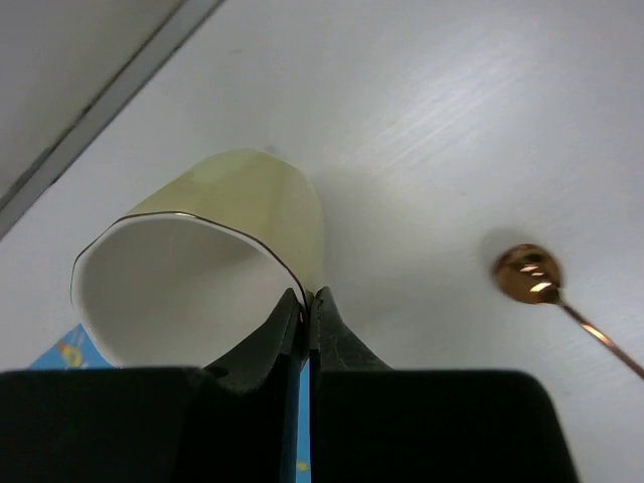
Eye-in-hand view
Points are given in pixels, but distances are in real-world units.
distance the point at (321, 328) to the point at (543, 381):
25.6 cm
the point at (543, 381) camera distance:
28.5 cm
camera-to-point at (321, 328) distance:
10.1 cm
